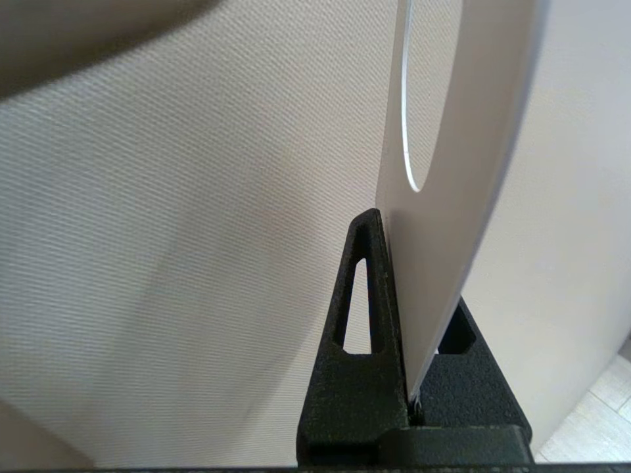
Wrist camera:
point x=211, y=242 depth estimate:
7.7 in.
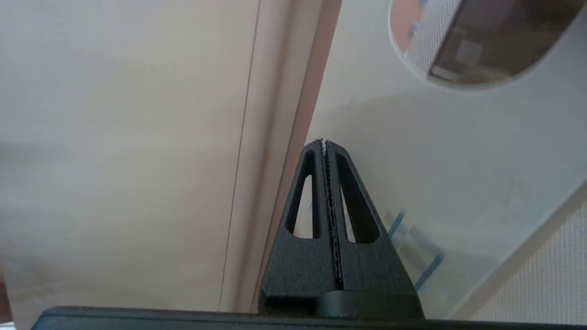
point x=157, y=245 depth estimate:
23.5 in.
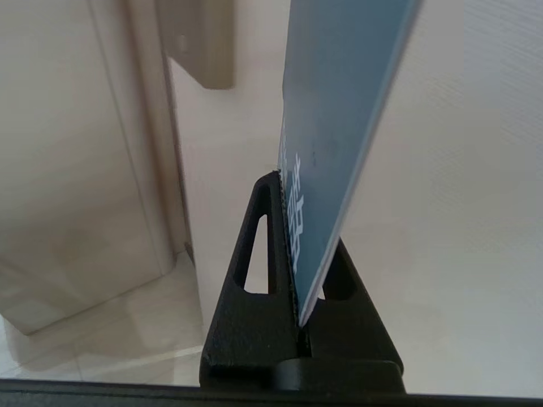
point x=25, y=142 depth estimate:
24.1 in.
